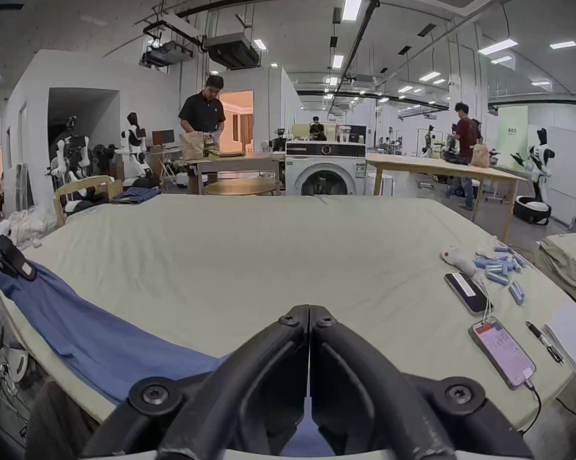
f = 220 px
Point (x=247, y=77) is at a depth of 5325 millimetres.
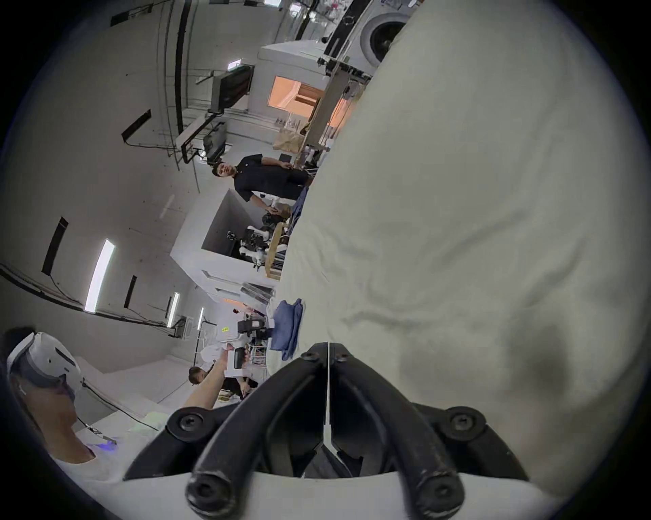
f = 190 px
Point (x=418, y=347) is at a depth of 135 millimetres.
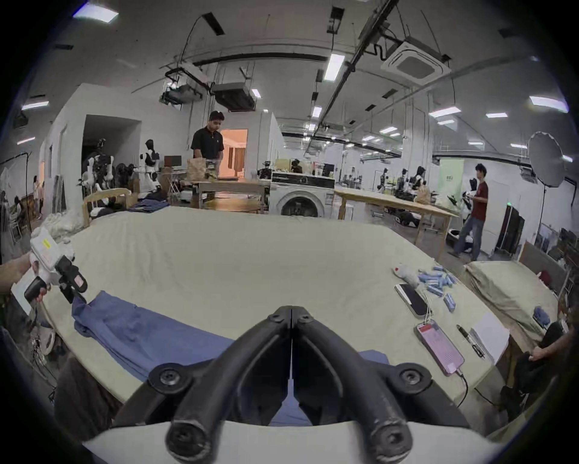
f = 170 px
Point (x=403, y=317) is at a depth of 339 millimetres.
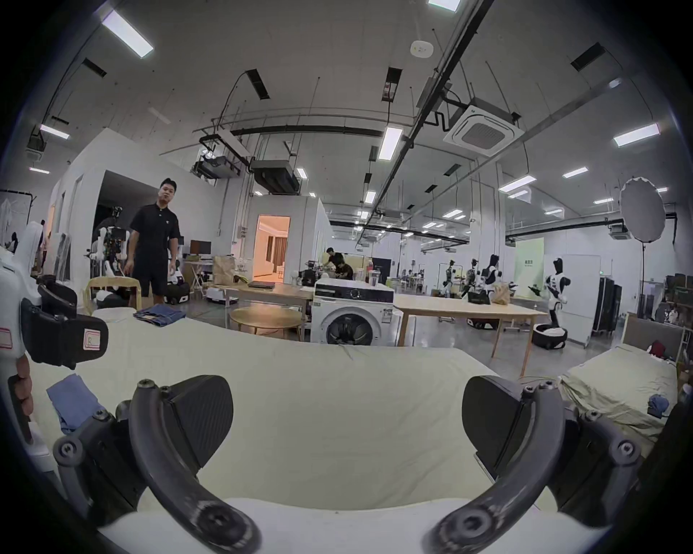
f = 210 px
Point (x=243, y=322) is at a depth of 1562 millimetres.
